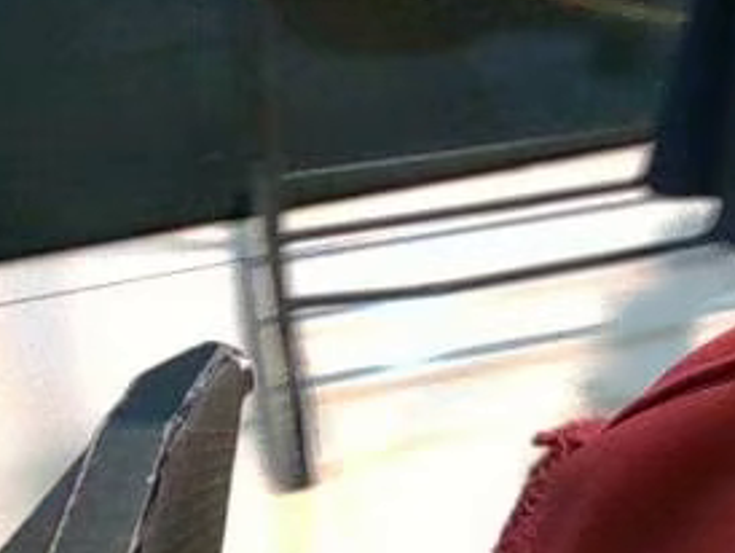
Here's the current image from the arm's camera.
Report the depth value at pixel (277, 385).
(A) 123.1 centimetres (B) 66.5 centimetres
(A) 123.1 centimetres

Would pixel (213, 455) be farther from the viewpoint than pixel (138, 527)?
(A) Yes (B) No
(A) Yes

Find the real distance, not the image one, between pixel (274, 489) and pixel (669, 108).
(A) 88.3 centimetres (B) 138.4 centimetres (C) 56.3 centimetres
(C) 56.3 centimetres

